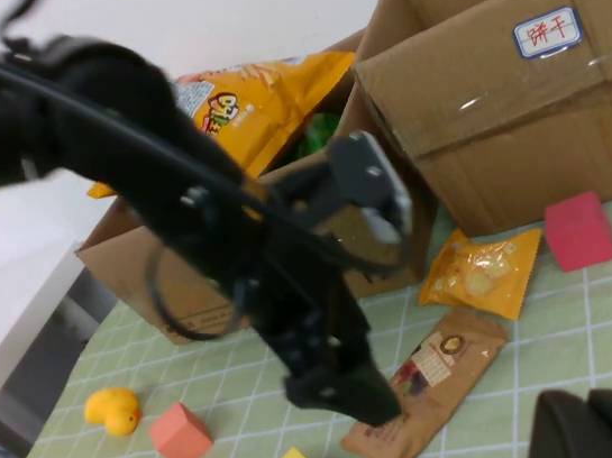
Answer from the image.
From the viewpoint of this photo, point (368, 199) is 37.6cm away.
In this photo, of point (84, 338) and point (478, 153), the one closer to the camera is point (478, 153).
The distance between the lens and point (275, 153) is 58.4cm.
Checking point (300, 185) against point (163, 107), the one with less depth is point (163, 107).
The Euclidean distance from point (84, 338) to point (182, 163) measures 81.6cm.
